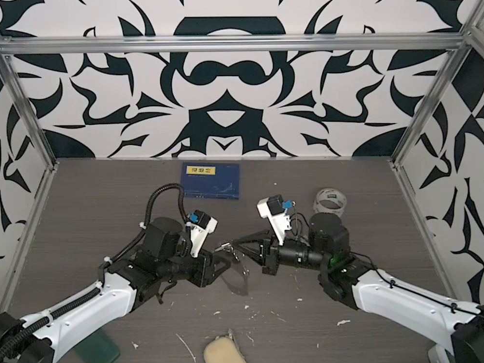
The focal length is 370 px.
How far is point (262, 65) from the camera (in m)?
1.03
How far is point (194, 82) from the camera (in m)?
1.05
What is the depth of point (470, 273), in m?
0.93
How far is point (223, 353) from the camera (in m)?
0.81
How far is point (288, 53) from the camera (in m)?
0.99
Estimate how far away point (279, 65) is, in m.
1.02
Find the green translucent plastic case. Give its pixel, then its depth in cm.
(100, 352), 83.1 cm
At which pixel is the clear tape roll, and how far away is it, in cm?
(325, 200), 112.2 cm
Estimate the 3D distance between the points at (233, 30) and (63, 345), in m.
0.82
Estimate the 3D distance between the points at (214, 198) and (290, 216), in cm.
43.1
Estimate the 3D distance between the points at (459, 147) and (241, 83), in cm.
61.4
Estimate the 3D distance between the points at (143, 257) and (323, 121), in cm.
78.6
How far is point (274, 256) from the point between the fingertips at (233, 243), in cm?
10.8
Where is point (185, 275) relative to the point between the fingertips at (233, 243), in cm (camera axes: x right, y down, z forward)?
-9.7, 5.8, -4.3
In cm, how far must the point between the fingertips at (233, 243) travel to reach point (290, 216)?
13.5
